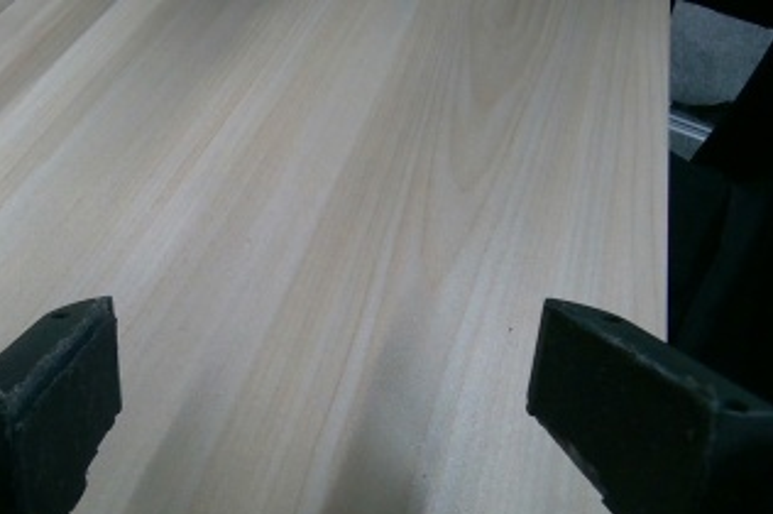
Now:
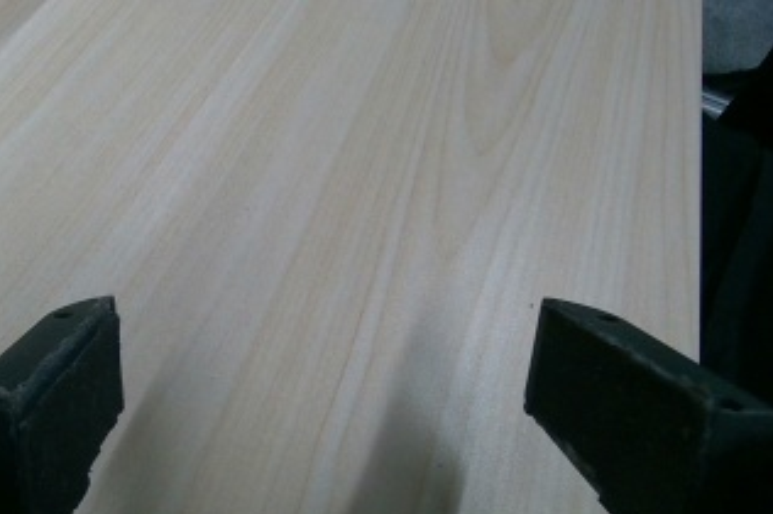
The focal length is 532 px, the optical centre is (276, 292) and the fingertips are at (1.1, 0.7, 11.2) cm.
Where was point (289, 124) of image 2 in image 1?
[287, 163]
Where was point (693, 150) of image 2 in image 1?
[661, 186]
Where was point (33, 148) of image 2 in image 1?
[54, 185]
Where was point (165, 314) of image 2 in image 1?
[173, 337]
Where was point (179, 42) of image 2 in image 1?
[187, 88]
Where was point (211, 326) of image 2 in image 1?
[216, 348]
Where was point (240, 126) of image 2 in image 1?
[243, 164]
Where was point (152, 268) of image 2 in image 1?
[162, 294]
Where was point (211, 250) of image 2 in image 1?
[216, 279]
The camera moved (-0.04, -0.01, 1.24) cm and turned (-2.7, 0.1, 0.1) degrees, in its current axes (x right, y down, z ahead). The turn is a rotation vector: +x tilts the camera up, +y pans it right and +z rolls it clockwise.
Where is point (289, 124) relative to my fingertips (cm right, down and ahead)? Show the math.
Same point in image 1: (287, 163)
Lens distortion: small
With the camera's turn undone = (287, 163) rotated by (2.7, -0.1, -0.1) degrees = (286, 136)
Shift in y = 136 - 124 = 12 px
Pixels from centre = 136 - 292 = -156 px
Depth = (focal length * move down - pixels from centre * move ahead) / shift = (532 * (-0.01) - (-156) * 1.24) / 12 = (-5.32 - (-193.44)) / 12 = 188.12 / 12 = 15.7 cm
Right of the camera = (x - centre x) * depth / focal length = (289 - 276) * 15.7 / 532 = 0.4 cm
Down from the camera = (y - centre y) * depth / focal length = (124 - 292) * 15.7 / 532 = -5.0 cm
From the fingertips = (right, down, depth) - fingertips = (0.4, -5.0, 15.7) - (1.1, 0.7, 11.2) = (-0.7, -5.7, 4.5) cm
Between the fingers? no
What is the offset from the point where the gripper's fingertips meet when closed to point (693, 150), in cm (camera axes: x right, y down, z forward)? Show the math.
Same point in image 1: (661, 186)
Lens distortion: small
With the camera's turn undone = (661, 186) rotated by (2.7, -0.1, -0.1) degrees = (663, 159)
Shift in x = 663 - 693 = -30 px
Pixels from centre = 663 - 276 = 387 px
Depth = (focal length * move right - pixels from centre * move ahead) / shift = (532 * (-0.04) - 387 * 1.24) / (-30) = (-21.28 - 479.88) / (-30) = -501.16 / (-30) = 16.7 cm
Right of the camera ~ 13.3 cm
Down from the camera ~ -4.5 cm
From the fingertips = (right, down, depth) - fingertips = (13.3, -4.5, 16.7) - (1.1, 0.7, 11.2) = (12.2, -5.2, 5.5) cm
Between the fingers? no
